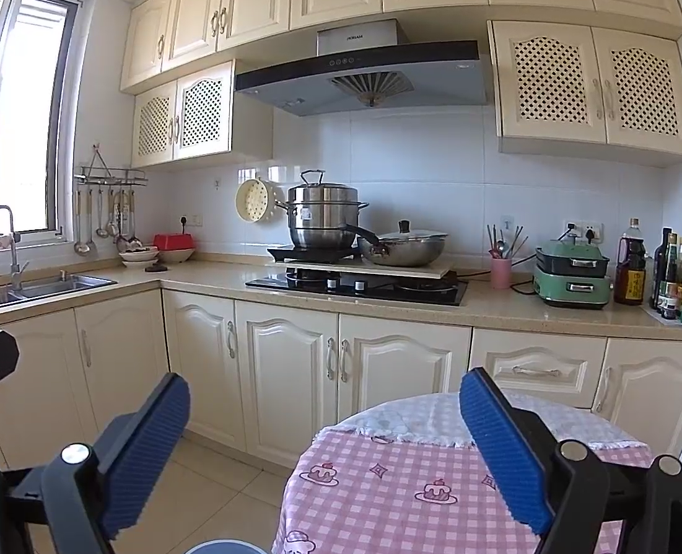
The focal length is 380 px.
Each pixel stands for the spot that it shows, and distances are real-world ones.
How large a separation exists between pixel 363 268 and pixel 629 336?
86.2 cm

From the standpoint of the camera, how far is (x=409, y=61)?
1.035 meters

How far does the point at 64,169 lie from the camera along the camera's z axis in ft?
4.963

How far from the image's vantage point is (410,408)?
0.672 m

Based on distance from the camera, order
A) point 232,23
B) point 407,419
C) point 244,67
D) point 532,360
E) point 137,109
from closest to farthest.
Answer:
point 407,419 → point 532,360 → point 232,23 → point 244,67 → point 137,109

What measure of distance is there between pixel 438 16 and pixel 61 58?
6.123 feet

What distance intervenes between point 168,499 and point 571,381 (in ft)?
4.760

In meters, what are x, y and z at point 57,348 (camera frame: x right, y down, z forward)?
(-0.960, 0.251, 1.028)

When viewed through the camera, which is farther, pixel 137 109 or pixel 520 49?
pixel 137 109

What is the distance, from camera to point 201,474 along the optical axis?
1.378 metres

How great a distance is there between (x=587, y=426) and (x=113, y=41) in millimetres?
2520

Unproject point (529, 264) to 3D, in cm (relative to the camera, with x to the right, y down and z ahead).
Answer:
(75.0, -4.8, 139.0)

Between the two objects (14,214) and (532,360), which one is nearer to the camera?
(532,360)

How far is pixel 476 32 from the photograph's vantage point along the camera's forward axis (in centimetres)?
114.7

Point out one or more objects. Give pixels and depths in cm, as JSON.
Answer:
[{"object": "pink checked cloth", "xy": [446, 526], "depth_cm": 37.0}]

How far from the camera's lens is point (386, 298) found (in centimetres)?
118.7

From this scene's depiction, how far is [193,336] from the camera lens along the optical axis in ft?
4.751

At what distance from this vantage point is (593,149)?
1091 millimetres
